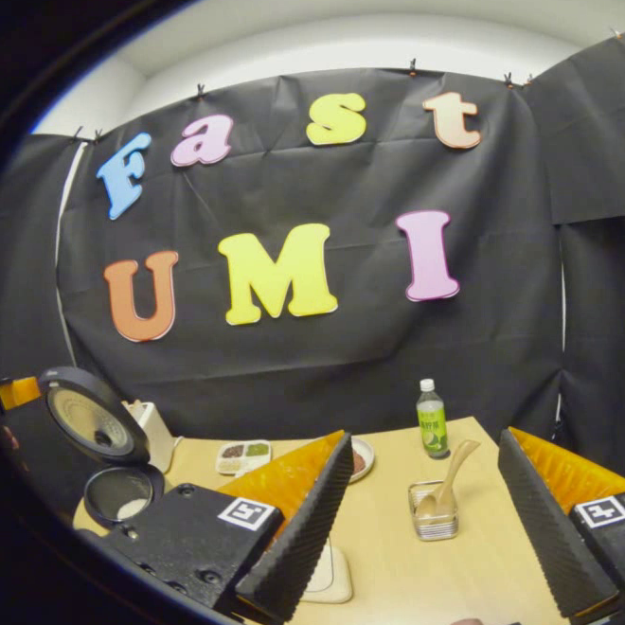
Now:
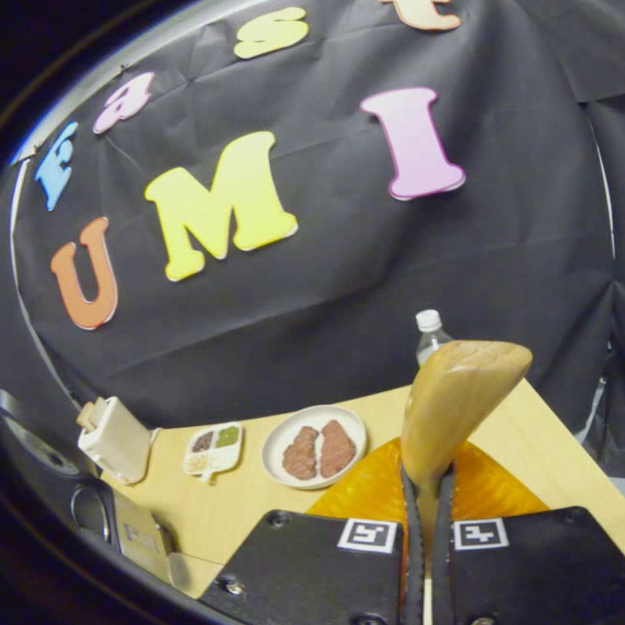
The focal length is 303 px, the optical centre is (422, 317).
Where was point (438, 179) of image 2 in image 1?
[440, 289]
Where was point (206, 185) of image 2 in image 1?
[273, 257]
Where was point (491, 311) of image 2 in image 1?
[464, 384]
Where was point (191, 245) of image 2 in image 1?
[252, 301]
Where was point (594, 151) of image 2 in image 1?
[558, 266]
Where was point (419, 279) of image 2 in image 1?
[418, 358]
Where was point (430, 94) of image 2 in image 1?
[445, 217]
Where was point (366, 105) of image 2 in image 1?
[398, 221]
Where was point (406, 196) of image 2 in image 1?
[416, 299]
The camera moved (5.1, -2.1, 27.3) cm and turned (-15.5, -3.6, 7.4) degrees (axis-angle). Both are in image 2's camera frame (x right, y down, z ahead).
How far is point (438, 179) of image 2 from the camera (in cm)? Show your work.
Same point in image 1: (440, 289)
Lens distortion: too large to triangulate
Estimated depth: about 59.7 cm
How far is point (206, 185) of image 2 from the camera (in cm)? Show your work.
Same point in image 1: (273, 257)
Lens distortion: too large to triangulate
Estimated depth: about 49.7 cm
